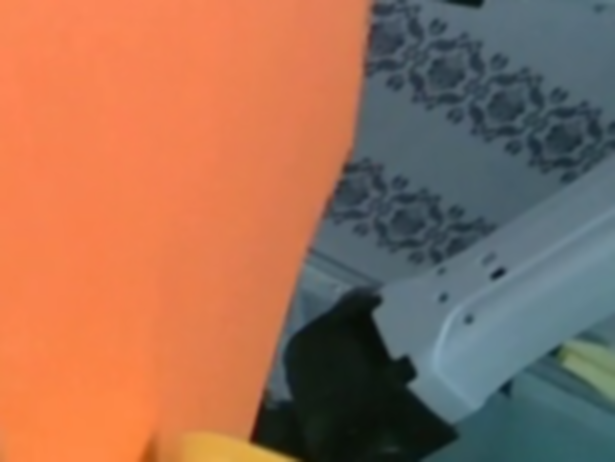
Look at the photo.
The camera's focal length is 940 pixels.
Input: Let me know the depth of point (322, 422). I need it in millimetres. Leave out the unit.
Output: 481
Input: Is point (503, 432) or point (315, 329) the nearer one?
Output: point (315, 329)
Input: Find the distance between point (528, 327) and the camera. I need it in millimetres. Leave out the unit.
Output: 472
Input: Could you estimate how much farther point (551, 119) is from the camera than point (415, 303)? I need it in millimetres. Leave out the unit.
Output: 321
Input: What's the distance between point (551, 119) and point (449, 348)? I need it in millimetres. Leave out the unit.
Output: 385
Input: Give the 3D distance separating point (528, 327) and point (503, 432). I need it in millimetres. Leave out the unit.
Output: 306
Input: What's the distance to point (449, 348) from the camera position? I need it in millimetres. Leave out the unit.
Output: 475
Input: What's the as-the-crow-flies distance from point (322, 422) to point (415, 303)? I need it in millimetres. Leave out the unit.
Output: 74
